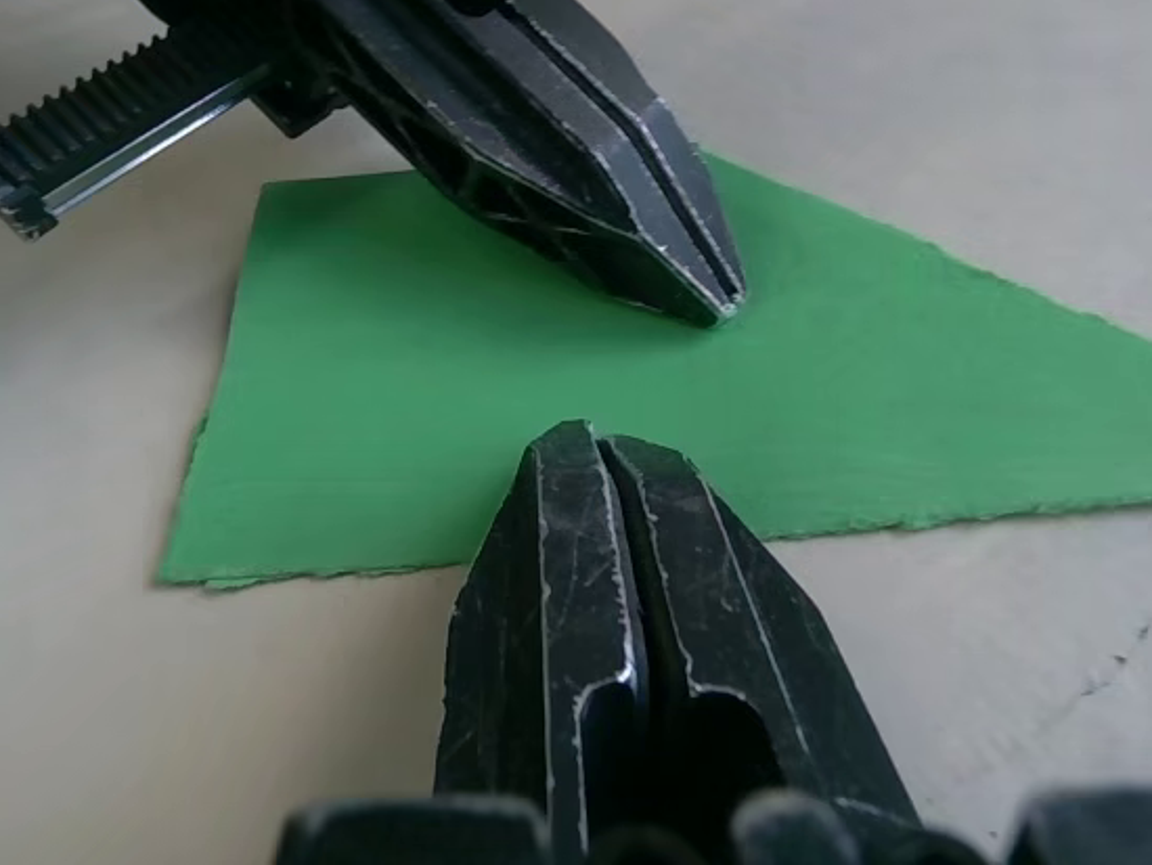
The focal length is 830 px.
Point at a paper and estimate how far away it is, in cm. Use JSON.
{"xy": [891, 384], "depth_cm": 11.2}
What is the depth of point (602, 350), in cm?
12.2
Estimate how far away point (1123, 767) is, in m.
0.08
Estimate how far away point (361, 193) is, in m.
0.15
